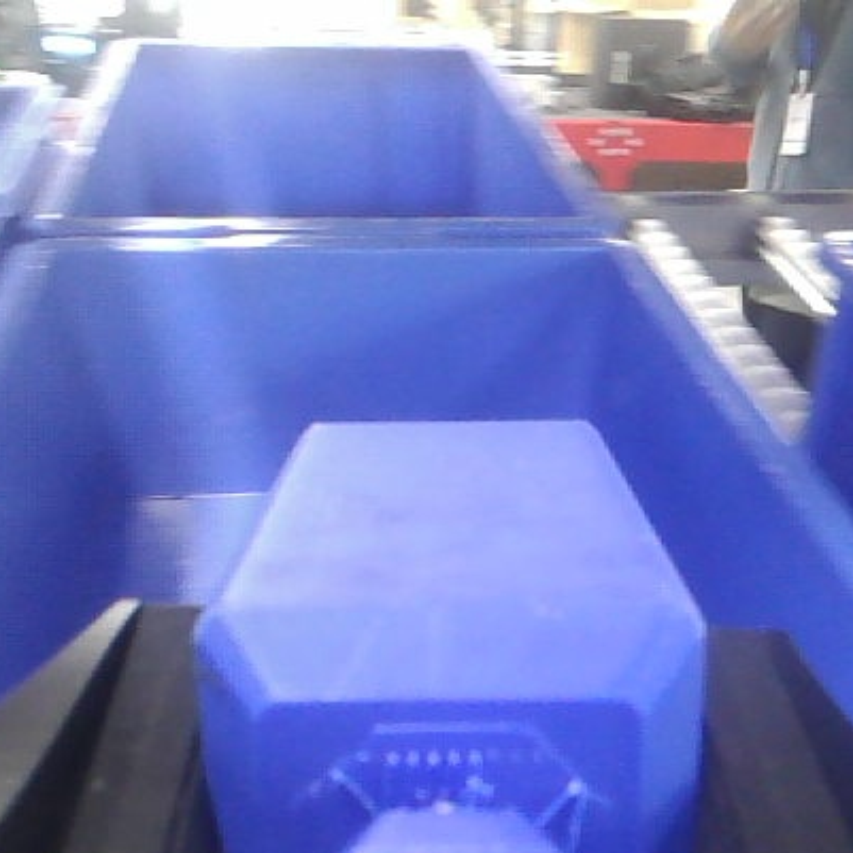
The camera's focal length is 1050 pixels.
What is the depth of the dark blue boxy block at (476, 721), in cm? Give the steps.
Physical span ≈ 4.1 cm
Endpoints: (203, 721), (700, 721)
Span in pixels = 700 - 203 = 497 px
Depth = focal length × physical span / span in pixels = 1050 × 4.1 / 497 = 8.7 cm
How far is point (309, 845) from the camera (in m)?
0.083
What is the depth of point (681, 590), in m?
0.093
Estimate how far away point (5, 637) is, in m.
0.433
